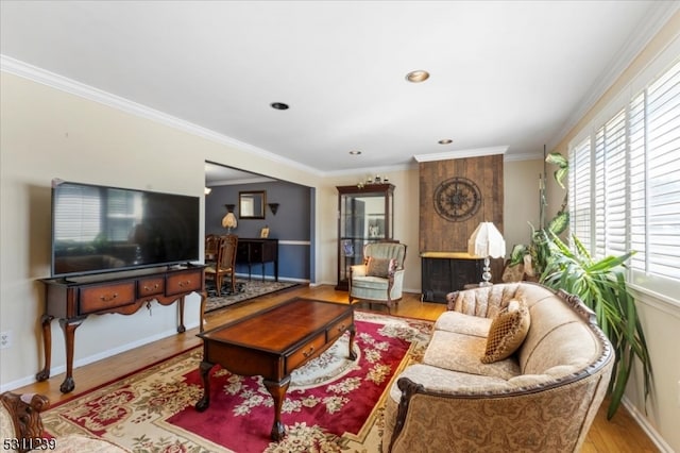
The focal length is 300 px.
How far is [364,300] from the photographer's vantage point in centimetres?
438

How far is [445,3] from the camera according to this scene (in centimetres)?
163

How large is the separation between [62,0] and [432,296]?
491cm

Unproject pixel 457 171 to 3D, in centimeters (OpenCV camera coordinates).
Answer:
(187, -87, 479)

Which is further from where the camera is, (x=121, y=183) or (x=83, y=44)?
(x=121, y=183)

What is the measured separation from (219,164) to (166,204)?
1.09 m

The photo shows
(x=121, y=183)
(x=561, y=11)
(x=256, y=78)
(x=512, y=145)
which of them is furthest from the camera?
(x=512, y=145)

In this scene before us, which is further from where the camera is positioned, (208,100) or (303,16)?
(208,100)

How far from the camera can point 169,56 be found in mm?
2146

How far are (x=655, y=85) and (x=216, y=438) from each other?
3263 mm

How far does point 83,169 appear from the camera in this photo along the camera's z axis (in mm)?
2650

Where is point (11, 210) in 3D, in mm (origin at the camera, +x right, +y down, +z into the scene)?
(-2476, -124, 2256)

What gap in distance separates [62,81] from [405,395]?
3382 mm

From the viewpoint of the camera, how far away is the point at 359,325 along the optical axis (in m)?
3.61

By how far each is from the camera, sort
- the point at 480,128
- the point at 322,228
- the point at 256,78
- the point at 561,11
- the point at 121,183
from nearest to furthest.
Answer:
the point at 561,11, the point at 256,78, the point at 121,183, the point at 480,128, the point at 322,228

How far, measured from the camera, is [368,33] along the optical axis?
6.16 ft

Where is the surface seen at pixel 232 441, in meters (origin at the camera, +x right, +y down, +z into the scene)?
(-0.61, 1.21, 1.68)

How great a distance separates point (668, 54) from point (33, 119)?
4.26 metres

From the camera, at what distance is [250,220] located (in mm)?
7301

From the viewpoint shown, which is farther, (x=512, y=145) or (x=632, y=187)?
(x=512, y=145)

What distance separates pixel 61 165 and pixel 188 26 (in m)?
1.73

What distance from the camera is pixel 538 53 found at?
2.10 m

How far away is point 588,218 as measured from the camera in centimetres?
284
